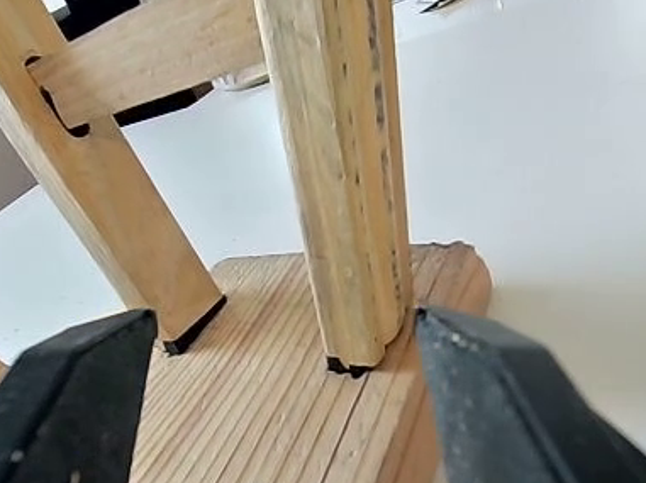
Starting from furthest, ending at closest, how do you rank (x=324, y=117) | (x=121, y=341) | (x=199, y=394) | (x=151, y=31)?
1. (x=199, y=394)
2. (x=151, y=31)
3. (x=324, y=117)
4. (x=121, y=341)

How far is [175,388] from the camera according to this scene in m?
0.189

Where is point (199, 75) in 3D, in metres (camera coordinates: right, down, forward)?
(-0.035, -0.046, 0.149)

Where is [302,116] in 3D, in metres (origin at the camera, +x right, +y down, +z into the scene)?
(-0.005, -0.029, 0.124)

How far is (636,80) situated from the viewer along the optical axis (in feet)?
0.938

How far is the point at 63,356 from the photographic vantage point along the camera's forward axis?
7.2 cm

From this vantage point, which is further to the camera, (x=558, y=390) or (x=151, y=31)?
(x=151, y=31)

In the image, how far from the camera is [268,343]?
0.188 meters

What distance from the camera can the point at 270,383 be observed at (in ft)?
0.555

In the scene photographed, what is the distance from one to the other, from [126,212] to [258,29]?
0.100 meters

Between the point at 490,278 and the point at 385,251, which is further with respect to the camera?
the point at 490,278

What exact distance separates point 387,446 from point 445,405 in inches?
2.07

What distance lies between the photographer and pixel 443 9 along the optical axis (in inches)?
24.00

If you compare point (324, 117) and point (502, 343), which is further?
point (324, 117)

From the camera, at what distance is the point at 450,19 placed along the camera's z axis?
0.553m

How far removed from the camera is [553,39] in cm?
38.3

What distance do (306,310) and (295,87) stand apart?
96 millimetres

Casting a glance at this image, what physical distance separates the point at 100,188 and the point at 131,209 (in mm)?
13

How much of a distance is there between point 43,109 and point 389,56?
0.417ft

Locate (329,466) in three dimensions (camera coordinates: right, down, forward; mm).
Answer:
(2, 61, 133)

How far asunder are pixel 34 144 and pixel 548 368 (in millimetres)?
182

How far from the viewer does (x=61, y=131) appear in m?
0.188

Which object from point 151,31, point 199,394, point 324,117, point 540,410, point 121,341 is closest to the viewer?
point 540,410
